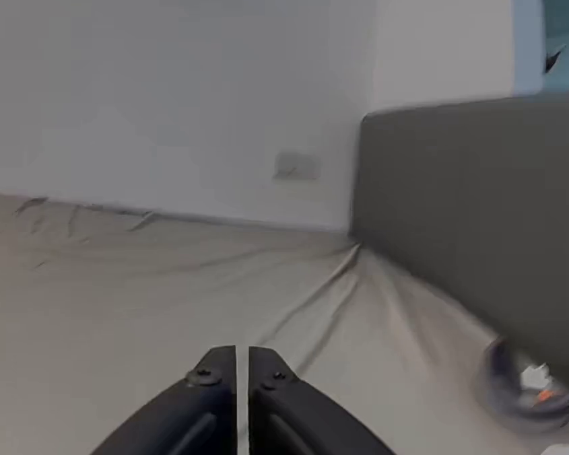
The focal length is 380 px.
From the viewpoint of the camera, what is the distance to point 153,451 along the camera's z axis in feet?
0.206

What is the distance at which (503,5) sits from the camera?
0.744 m

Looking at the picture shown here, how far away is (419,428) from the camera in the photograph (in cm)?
47.1

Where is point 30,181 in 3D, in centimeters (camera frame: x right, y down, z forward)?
(-103.1, -17.1, 132.0)

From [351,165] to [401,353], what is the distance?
38.31 inches

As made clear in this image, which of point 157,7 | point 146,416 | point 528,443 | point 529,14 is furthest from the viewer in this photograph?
point 157,7

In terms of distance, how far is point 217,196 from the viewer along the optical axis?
4.817ft

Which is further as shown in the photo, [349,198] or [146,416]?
[349,198]

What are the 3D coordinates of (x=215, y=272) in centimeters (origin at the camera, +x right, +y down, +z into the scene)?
(-18.7, 12.7, 103.5)

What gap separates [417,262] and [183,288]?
0.619 m

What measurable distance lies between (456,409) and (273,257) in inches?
33.94

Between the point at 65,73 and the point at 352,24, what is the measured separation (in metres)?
1.201

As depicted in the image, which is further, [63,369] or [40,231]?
[40,231]

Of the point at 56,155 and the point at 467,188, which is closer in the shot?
the point at 467,188

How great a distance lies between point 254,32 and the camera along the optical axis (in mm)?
1373

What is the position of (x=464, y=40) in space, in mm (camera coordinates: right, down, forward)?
(518, -503, 912)

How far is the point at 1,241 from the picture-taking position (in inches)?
34.95

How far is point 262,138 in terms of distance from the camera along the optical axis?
1.456 m

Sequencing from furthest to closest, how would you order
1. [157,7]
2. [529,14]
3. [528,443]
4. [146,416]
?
[157,7] > [529,14] > [528,443] > [146,416]

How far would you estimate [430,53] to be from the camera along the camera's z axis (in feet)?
3.569

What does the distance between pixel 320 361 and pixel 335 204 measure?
38.59 inches

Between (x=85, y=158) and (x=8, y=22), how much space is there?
2.374ft

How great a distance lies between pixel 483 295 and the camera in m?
0.731
